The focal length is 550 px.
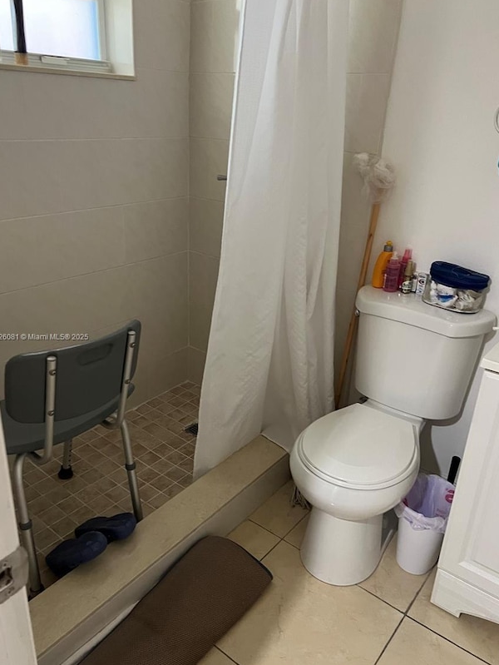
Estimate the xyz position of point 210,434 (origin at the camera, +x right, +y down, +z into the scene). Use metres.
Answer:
(-0.13, 0.34, 1.82)

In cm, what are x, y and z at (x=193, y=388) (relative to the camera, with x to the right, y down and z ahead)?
(-27, 27, 262)

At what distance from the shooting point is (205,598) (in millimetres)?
1479

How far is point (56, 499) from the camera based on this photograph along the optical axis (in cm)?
188

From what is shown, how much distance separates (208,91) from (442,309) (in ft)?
4.05

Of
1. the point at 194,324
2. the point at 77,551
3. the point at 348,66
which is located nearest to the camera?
the point at 77,551

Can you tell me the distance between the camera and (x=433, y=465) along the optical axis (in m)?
2.00

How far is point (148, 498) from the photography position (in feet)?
6.29

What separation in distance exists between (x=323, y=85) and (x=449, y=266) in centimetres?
67

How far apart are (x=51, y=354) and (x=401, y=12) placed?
1.43 metres

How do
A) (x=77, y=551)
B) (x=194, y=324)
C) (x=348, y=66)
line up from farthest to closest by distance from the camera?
(x=194, y=324) → (x=348, y=66) → (x=77, y=551)

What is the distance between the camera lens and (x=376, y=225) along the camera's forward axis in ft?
6.21

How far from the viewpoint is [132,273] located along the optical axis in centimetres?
222

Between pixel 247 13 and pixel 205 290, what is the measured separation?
1250 mm

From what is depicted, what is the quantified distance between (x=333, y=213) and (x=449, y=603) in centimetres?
122

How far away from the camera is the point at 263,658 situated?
56.3 inches

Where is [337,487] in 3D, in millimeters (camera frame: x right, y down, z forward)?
(239, 422, 1494)

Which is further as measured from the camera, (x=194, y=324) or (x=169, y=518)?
(x=194, y=324)

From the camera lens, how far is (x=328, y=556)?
1.64m

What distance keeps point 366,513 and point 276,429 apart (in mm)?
596

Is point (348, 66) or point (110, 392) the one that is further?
point (348, 66)

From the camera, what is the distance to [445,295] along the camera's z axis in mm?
1702

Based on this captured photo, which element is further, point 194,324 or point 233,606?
point 194,324
